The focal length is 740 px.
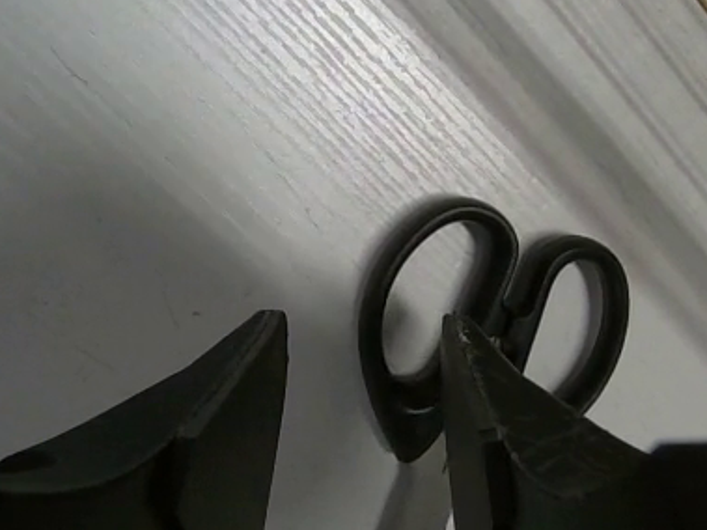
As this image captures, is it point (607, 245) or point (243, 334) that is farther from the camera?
point (607, 245)

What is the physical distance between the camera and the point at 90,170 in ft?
0.487

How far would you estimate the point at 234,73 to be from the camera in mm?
150

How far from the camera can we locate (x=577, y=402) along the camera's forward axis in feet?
0.588

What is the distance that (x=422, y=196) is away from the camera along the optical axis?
0.540 feet

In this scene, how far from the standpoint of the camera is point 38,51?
14.2 centimetres

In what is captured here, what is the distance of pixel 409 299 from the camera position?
6.66 inches

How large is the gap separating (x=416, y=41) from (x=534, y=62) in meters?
0.028

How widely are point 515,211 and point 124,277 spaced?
0.290 feet

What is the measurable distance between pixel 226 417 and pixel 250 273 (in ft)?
0.211

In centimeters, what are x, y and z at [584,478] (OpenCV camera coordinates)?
(2.2, 2.0, 6.8)

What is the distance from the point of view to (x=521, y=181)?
16.9 centimetres

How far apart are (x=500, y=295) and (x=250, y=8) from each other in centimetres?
8.3

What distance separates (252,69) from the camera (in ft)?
0.494

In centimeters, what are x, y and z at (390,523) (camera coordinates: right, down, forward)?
(0.9, 6.3, 18.0)

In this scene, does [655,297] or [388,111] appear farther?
[655,297]

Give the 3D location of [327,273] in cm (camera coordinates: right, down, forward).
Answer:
(-0.6, 0.2, 16.4)

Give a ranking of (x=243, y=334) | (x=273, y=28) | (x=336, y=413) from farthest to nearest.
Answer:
(x=336, y=413) > (x=273, y=28) > (x=243, y=334)

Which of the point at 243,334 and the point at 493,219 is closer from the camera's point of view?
the point at 243,334

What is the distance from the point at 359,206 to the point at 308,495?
0.070 meters

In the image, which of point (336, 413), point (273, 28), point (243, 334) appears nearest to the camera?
point (243, 334)

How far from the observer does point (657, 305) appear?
18.4 centimetres

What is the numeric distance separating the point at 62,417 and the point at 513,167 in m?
0.113
